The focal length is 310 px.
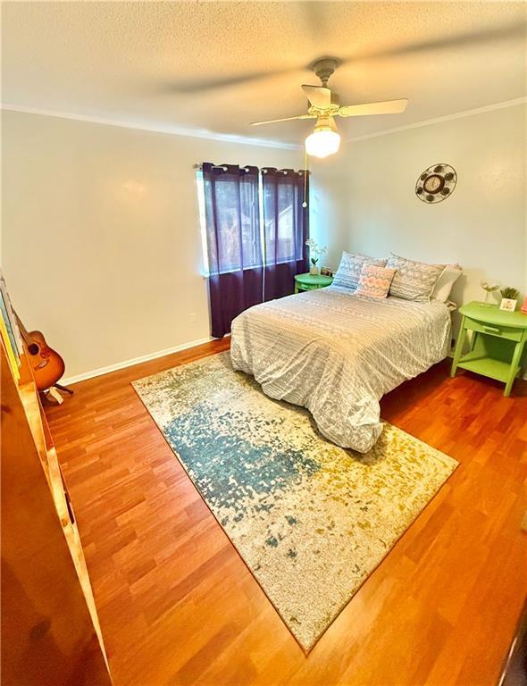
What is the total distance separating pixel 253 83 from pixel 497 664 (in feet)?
10.1

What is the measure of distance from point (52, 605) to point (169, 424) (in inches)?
70.6

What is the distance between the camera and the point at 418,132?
308cm

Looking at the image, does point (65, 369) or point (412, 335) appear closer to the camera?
point (412, 335)

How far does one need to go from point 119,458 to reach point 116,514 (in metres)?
0.45

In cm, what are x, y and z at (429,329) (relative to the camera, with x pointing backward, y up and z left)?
(-268, 12, -143)

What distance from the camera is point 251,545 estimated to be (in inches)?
60.3

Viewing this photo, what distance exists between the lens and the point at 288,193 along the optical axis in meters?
3.98

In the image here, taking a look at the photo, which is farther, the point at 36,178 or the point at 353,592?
the point at 36,178

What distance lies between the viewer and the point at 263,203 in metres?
3.79

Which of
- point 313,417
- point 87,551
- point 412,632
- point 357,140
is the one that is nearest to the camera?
point 412,632

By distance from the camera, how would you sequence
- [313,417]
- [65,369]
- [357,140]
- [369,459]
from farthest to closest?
[357,140] > [65,369] > [313,417] > [369,459]

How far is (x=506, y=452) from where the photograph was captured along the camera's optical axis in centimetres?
206

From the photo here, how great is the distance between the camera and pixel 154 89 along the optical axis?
6.63 feet

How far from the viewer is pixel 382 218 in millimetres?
3582

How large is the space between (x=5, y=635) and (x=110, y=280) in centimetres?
295

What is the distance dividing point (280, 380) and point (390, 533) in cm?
128

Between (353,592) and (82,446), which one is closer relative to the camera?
(353,592)

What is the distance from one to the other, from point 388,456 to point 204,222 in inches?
116

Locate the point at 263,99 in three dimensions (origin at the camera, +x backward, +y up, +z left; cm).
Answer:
(-223, 176, 0)

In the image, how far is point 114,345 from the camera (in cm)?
322

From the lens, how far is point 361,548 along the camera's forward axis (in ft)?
4.93

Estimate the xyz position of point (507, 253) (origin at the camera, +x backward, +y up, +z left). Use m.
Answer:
(-2.79, 0.81, -2.20)
